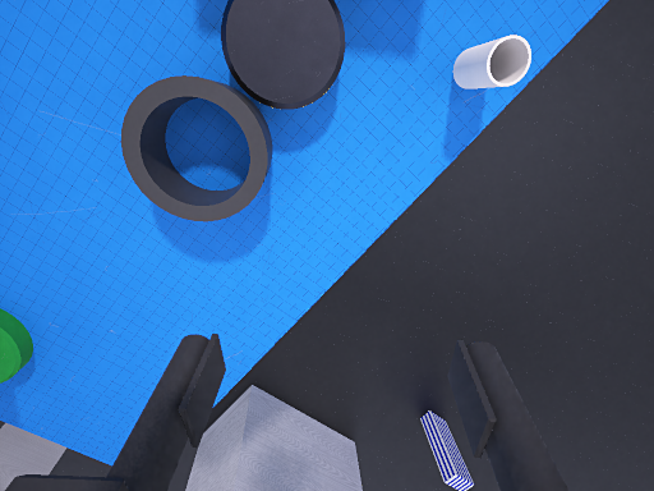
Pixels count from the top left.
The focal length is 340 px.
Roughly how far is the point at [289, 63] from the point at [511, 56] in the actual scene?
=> ~16 cm
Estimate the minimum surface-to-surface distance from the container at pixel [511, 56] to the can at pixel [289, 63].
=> ~9 cm
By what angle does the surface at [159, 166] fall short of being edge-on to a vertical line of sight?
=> ~0 degrees
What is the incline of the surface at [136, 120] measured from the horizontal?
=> ~1 degree
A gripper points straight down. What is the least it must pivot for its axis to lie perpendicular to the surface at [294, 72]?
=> ~0 degrees
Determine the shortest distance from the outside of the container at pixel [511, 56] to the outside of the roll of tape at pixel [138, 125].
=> ~16 cm
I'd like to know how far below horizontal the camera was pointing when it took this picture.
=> ~67 degrees
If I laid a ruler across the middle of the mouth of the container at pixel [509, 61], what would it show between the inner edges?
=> ~3 cm
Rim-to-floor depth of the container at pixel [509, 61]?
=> ~5 cm
